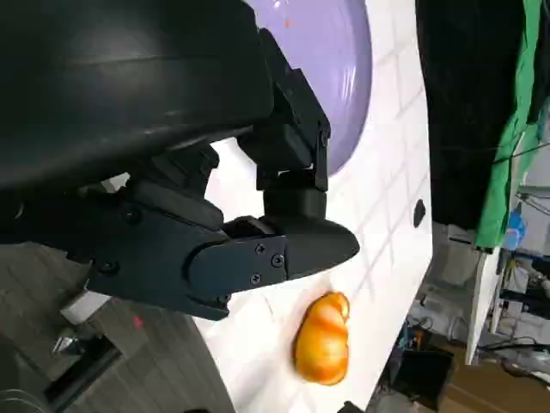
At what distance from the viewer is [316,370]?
0.359 meters

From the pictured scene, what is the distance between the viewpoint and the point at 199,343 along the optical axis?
0.273m

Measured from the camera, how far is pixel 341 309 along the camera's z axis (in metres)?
0.394

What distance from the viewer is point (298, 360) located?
37.0cm

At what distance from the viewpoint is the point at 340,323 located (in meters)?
0.380

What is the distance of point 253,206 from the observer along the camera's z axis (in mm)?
286

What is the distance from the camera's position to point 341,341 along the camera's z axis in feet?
1.214

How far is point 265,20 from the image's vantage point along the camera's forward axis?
26.0cm

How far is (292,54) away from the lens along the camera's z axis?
28.8 cm
